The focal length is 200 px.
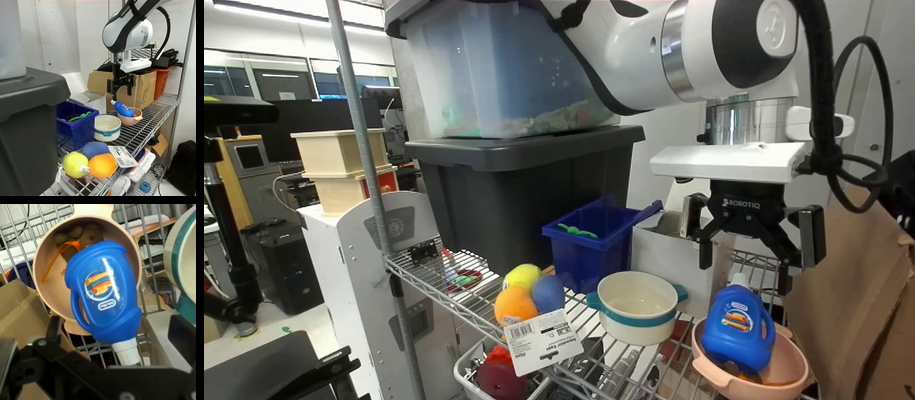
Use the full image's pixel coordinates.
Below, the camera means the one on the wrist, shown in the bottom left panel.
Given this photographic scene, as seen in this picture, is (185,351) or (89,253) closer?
(185,351)

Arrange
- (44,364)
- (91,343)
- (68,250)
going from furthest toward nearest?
1. (91,343)
2. (68,250)
3. (44,364)

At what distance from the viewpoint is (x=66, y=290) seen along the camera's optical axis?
264 millimetres

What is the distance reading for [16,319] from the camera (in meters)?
0.21

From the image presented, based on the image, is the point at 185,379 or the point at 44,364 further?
the point at 44,364

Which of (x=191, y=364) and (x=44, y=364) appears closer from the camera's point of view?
(x=44, y=364)

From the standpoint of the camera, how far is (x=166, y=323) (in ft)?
0.86

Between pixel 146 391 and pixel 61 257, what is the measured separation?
0.636 feet

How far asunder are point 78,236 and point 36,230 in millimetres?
773

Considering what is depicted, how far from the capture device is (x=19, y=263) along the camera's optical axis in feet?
2.10

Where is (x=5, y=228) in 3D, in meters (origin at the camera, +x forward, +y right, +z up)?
(0.258, -0.124, 0.099)

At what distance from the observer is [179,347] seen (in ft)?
0.49

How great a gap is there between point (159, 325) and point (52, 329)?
17.3cm

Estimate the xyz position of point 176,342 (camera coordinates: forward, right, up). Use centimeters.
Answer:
(15.5, 5.8, -3.0)

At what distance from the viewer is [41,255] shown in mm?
220

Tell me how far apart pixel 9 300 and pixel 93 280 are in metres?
0.10

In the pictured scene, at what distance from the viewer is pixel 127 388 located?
75mm

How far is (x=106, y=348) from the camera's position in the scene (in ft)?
1.06

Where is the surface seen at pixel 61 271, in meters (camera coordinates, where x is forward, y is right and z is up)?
(0.252, -0.047, 0.039)

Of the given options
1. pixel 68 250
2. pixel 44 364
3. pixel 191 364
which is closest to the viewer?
pixel 44 364

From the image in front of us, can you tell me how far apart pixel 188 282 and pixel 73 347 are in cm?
18.9

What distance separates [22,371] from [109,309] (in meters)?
0.10

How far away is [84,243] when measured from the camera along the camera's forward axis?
0.729ft
